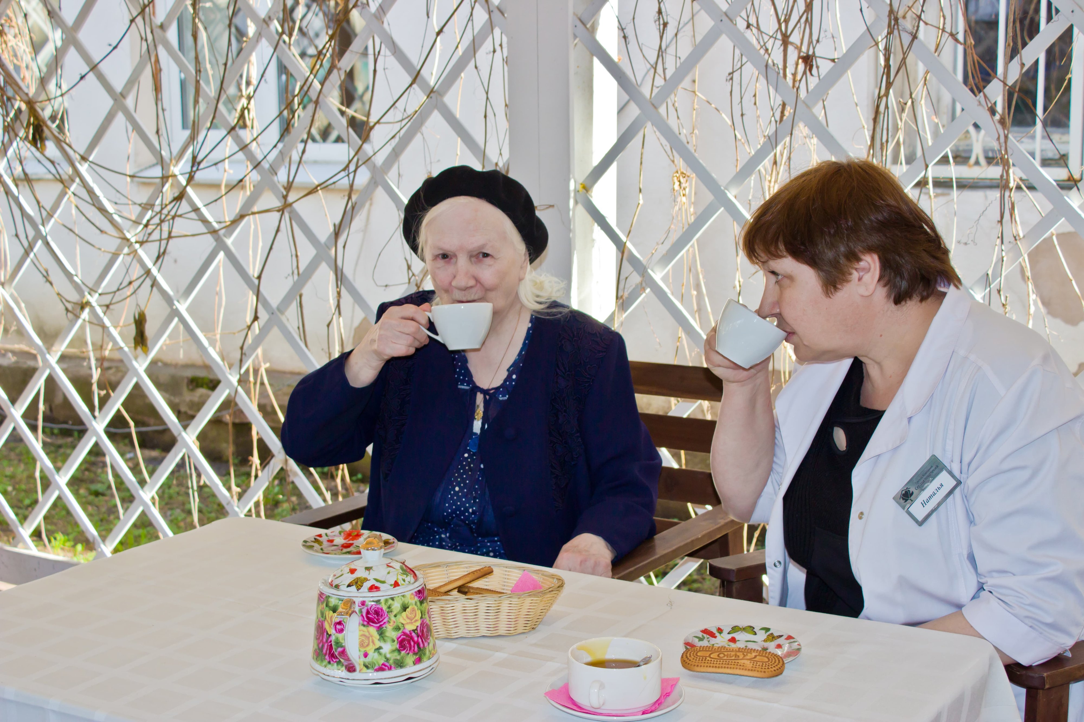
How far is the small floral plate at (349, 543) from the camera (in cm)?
140.0
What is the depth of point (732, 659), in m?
0.99
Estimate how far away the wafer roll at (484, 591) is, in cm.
120.2
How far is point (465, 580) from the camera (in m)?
1.17
